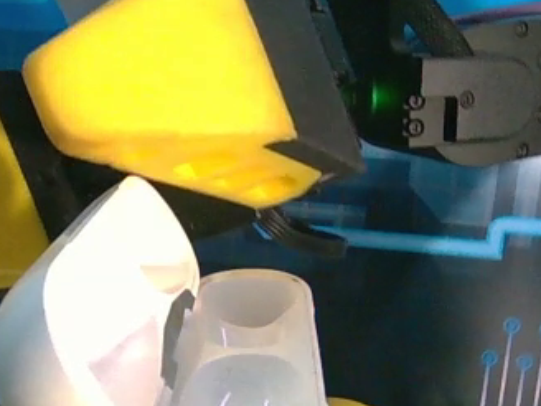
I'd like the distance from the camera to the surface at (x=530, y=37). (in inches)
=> about 10.2 inches
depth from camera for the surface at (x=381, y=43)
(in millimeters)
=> about 251 millimeters
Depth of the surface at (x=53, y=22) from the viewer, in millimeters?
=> about 676 millimeters
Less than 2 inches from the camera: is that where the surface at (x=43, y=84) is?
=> no
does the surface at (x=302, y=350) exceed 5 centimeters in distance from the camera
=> yes
